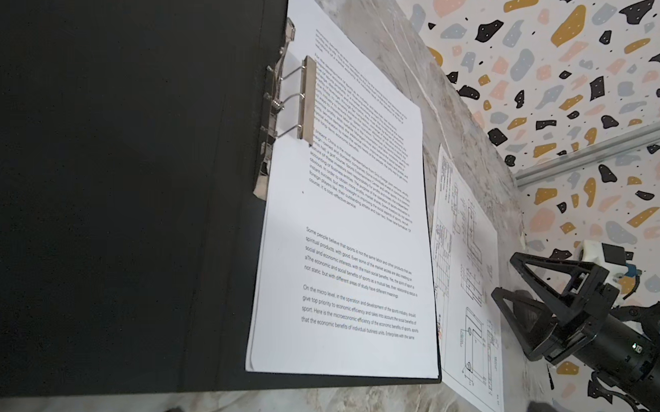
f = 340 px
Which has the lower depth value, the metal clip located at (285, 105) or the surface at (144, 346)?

The closer one is the surface at (144, 346).

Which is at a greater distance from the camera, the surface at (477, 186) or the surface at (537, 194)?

It's the surface at (537, 194).

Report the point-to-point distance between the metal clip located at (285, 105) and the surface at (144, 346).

170 mm or so.

